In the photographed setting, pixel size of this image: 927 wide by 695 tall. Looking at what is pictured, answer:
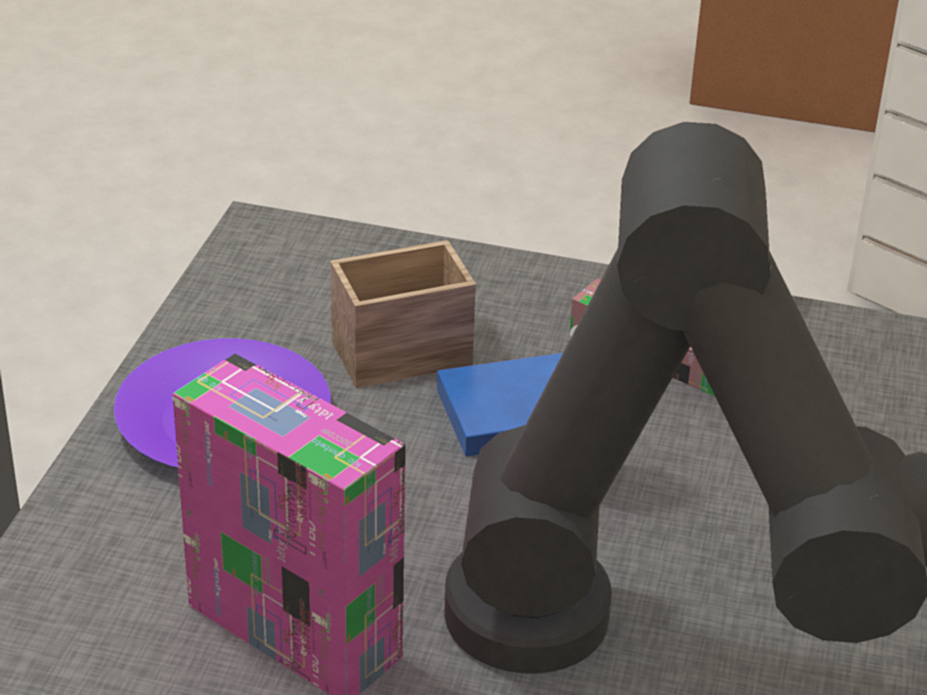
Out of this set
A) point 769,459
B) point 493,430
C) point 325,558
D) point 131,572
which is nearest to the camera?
point 769,459

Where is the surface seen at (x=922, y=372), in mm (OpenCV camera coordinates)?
(414, 23, 1733)

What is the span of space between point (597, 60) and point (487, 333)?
7.221ft

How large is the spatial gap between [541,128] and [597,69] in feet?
0.88

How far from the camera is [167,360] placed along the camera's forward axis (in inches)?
66.40

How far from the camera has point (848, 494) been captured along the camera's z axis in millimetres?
1195

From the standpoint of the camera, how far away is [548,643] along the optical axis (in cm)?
139.9

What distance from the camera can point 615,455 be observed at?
1327 millimetres

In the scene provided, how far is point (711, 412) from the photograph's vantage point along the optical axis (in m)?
1.68

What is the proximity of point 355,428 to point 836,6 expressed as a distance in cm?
244.6

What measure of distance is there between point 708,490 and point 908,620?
39.6 centimetres

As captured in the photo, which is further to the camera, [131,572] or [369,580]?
[131,572]

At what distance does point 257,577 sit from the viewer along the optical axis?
4.540ft

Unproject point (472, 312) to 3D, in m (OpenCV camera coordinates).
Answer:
(0.008, -0.031, 1.686)

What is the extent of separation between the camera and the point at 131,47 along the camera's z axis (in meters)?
3.86

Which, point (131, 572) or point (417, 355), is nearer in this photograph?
point (131, 572)

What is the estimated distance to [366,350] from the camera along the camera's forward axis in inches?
65.73
